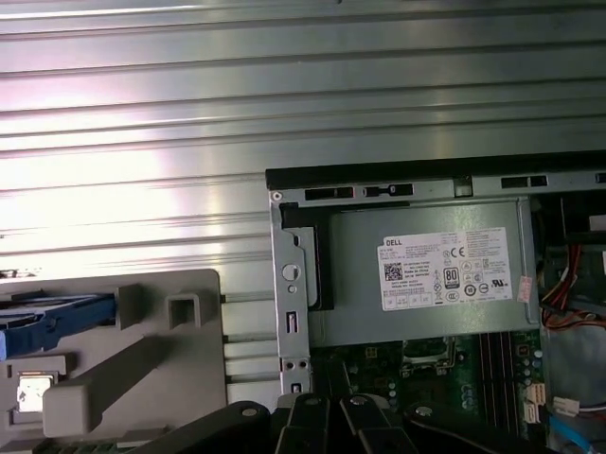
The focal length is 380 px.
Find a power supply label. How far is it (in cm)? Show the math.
Location: (428, 270)
Edges: (380, 274), (508, 263)
Apparent size = sqrt((508 - 380)^2 + (274 - 263)^2) = 128 px
Physical size: about 7.7 cm
Depth = focal length * physical size / apparent size = 380 * 7.7 / 128 = 22.9 cm
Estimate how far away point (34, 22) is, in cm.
37.8
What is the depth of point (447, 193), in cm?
21.0
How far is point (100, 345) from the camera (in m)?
0.357
